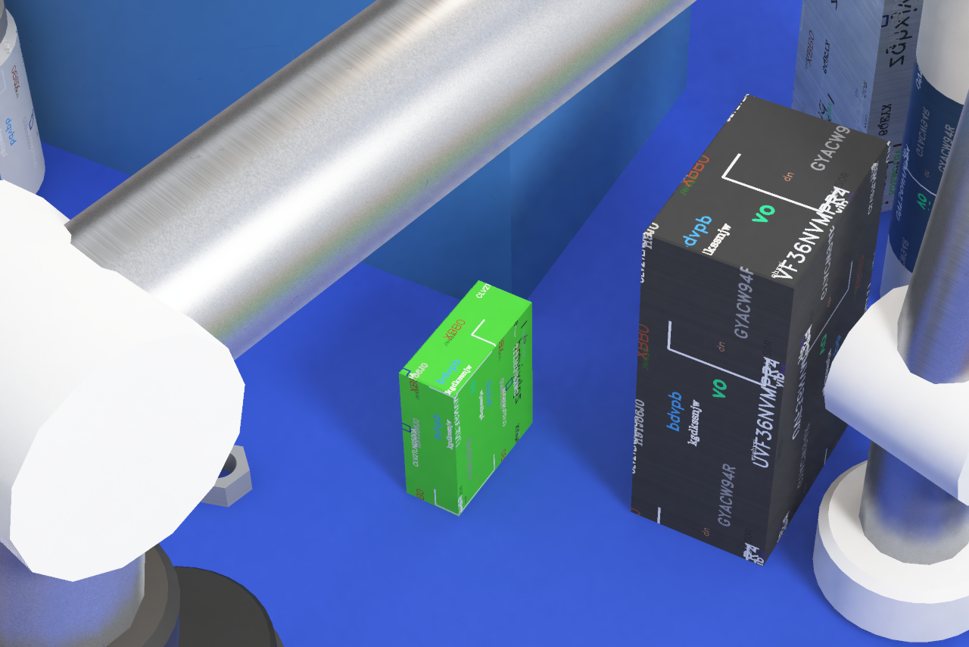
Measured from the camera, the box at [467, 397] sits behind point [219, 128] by 46.0cm.
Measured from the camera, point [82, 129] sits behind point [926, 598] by 23.8cm.
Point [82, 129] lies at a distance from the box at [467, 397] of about 31.8cm.
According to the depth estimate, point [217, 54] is 108.6cm from the camera.
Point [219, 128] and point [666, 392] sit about 46.3cm from each other.
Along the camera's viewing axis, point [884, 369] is 89.2cm out.
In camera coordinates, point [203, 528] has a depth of 101.8cm.
